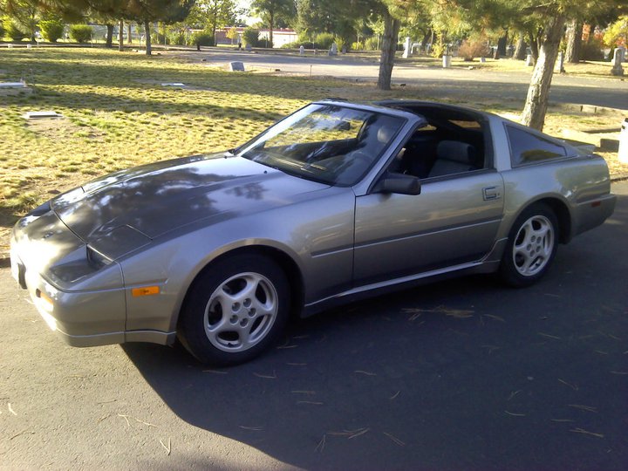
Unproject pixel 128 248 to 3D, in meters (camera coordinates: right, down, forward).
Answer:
(-1.02, 0.07, 3.45)

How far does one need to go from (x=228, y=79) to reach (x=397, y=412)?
2248 cm

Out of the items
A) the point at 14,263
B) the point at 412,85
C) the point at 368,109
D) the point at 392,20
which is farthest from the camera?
the point at 412,85

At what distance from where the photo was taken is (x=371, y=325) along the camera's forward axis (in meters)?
4.43

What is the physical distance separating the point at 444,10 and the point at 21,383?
9.92 m

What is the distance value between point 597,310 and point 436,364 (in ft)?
5.51

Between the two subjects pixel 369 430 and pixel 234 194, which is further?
pixel 234 194

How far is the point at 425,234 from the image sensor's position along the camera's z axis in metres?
4.45

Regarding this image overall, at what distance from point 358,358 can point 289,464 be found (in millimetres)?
1125

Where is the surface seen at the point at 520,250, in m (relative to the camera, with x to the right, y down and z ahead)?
(1.67, 0.12, 5.11)

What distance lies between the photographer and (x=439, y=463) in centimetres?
299

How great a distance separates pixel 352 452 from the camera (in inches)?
120

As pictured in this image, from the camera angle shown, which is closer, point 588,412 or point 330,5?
point 588,412

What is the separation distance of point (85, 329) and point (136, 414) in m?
0.52

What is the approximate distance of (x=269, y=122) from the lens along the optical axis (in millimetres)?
13484

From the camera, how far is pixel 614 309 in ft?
15.9

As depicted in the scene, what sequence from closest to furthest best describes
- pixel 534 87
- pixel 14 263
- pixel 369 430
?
pixel 369 430 → pixel 14 263 → pixel 534 87

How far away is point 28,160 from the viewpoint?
877 centimetres

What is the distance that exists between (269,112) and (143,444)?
42.0ft

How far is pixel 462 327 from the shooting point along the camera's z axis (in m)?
4.45

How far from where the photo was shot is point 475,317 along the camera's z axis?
4621 mm

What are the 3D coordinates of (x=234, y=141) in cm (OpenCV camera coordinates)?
(-141, -166, 1116)

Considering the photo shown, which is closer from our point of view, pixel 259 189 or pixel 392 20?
pixel 259 189
